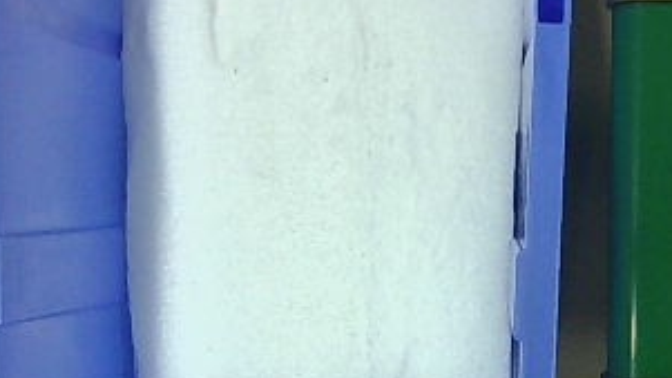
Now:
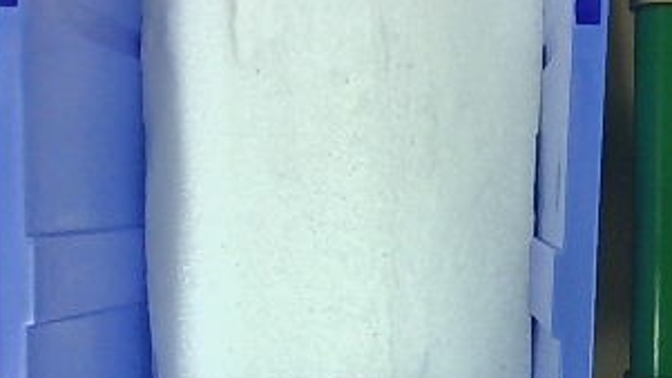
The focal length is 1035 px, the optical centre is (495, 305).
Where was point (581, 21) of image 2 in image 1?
[544, 19]
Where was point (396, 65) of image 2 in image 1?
[374, 65]
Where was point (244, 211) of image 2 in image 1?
[223, 210]
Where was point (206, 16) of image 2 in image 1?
[186, 16]
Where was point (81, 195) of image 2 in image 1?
[54, 195]
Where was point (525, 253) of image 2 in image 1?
[504, 253]
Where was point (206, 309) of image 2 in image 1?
[186, 308]
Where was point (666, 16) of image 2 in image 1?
[644, 14]
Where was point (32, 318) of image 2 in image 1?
out of view
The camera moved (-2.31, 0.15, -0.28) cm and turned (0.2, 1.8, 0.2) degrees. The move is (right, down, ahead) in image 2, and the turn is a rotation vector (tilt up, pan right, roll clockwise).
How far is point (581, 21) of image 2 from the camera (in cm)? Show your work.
Same point in image 1: (544, 19)
Lens distortion: small
Corrected for the turn = (544, 19) rotated by (-0.2, -1.8, -0.2) degrees = (510, 23)
Shift in x = 510 - 581 = -71 px
Pixels from centre = 510 - 495 = 15 px
Depth = (focal length * move right - pixels from centre * move ahead) / shift = (1035 * (-2.31) - 15 * (-0.28)) / (-71) = (-2390.85 - (-4.2)) / (-71) = -2386.65 / (-71) = 33.6 cm
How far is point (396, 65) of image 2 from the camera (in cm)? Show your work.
Same point in image 1: (374, 65)
Lens distortion: small
Corrected for the turn = (374, 65) rotated by (-0.2, -1.8, -0.2) degrees = (340, 68)
Shift in x = 340 - 396 = -56 px
Pixels from centre = 340 - 495 = -155 px
Depth = (focal length * move right - pixels from centre * move ahead) / shift = (1035 * (-2.31) - (-155) * (-0.28)) / (-56) = (-2390.85 - 43.4) / (-56) = -2434.25 / (-56) = 43.5 cm
